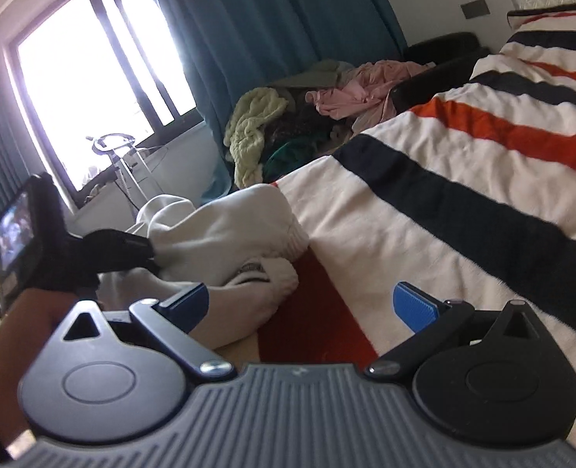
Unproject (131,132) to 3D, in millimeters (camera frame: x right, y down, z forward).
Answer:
(-941, -590, 1470)

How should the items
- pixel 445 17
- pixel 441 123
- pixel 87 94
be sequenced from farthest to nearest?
pixel 87 94, pixel 445 17, pixel 441 123

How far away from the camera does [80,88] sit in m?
1.274

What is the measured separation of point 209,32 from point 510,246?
154.7cm

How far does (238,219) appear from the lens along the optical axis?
0.323 metres

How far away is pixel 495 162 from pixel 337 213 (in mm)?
224

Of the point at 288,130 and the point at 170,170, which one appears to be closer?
the point at 288,130

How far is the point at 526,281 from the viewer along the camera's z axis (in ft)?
0.523

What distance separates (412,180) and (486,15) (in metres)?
1.273

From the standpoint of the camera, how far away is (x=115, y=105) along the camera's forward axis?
138.2 cm

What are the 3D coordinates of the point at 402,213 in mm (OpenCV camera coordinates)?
(132, -23, 316)

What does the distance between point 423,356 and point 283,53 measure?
157.1cm

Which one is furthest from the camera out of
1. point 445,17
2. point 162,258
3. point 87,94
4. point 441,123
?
point 87,94

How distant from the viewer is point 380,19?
1259 millimetres

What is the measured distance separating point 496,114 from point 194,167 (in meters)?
1.426

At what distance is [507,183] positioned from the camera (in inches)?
10.03

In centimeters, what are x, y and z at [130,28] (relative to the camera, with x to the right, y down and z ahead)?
(-96.0, -119.1, 120.1)

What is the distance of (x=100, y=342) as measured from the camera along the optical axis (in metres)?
0.060

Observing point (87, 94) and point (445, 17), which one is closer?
point (445, 17)

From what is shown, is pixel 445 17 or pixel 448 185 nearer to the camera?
pixel 448 185

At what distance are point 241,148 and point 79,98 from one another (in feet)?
3.956

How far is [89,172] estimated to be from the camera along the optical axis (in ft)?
4.763

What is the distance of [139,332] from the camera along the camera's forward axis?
0.259 ft
